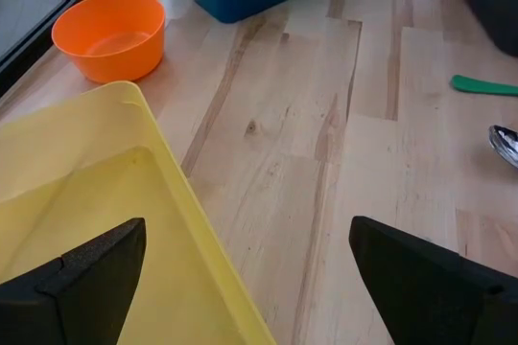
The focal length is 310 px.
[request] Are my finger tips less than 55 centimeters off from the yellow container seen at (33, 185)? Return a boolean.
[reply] true
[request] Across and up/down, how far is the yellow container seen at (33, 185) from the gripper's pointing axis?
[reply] left by 17.3 centimeters, down by 4.4 centimeters
